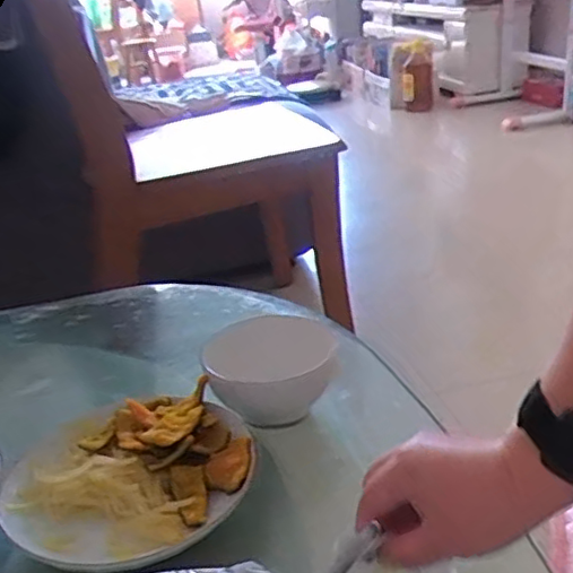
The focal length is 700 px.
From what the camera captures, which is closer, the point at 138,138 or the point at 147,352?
the point at 147,352

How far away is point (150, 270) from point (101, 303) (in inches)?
32.59

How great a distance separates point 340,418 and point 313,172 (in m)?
0.466

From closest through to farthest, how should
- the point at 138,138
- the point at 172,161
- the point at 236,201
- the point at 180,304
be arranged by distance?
the point at 180,304, the point at 236,201, the point at 138,138, the point at 172,161

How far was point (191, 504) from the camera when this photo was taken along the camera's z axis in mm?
474

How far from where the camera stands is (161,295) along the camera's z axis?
31.99 inches

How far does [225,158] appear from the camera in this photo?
5.462ft

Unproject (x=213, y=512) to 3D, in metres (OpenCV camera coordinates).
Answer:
(-0.049, 0.150, 0.465)

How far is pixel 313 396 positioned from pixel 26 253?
1036 millimetres

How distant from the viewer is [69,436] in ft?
1.701

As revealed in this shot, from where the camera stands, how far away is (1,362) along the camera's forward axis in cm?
68.8

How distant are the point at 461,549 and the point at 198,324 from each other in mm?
425

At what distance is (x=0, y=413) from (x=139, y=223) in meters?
0.479

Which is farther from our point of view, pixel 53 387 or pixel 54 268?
pixel 54 268

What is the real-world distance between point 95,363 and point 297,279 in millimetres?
1174

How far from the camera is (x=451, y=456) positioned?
1.294 feet

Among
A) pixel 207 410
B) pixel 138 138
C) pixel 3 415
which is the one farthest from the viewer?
pixel 138 138

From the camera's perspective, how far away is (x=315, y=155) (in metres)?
1.193

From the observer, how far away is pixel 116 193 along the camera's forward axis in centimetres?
100.0

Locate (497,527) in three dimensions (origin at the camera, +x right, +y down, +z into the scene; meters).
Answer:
(0.116, 0.132, 0.381)

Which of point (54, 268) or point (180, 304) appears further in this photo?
point (54, 268)

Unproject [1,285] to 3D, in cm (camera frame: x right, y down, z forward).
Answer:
(-59.2, -0.2, 146.4)

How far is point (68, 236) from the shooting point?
1.459 m
